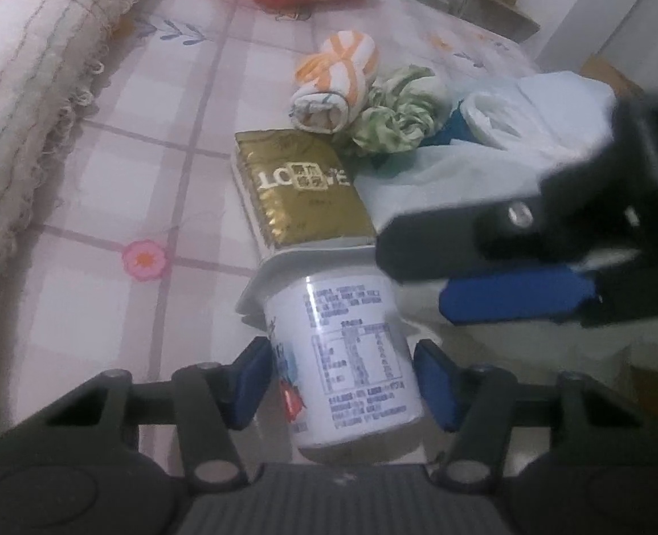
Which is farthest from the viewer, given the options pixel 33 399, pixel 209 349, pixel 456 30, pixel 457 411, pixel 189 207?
pixel 456 30

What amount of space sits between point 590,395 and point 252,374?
0.293 feet

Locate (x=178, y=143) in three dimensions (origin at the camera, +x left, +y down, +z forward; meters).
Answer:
(0.085, -0.069, 0.222)

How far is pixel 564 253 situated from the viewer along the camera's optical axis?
0.083 metres

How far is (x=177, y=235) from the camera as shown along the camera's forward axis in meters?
0.191

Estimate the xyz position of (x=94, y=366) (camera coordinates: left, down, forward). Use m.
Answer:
(0.090, 0.038, 0.143)

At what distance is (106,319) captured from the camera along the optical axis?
0.155 meters

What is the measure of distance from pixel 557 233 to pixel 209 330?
0.139m

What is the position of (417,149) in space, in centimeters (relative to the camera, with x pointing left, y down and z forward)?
(-5.0, -6.7, 23.1)

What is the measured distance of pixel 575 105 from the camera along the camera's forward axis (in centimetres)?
21.3

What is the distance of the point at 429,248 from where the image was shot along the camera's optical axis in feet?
0.341

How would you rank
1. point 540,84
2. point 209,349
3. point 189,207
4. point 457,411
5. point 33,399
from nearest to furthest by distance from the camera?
1. point 457,411
2. point 33,399
3. point 209,349
4. point 189,207
5. point 540,84

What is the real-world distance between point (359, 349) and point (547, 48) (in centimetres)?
180.8

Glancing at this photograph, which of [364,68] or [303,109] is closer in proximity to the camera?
[303,109]

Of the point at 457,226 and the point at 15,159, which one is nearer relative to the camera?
the point at 457,226

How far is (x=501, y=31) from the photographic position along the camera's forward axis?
1.523 m

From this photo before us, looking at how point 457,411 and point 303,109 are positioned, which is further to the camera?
point 303,109

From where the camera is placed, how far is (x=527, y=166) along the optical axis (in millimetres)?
191

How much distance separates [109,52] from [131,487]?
28.0 cm

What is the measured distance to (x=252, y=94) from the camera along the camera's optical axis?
273 millimetres

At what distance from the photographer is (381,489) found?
5.8cm

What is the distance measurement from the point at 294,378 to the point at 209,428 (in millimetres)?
63

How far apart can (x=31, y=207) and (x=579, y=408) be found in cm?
20.4
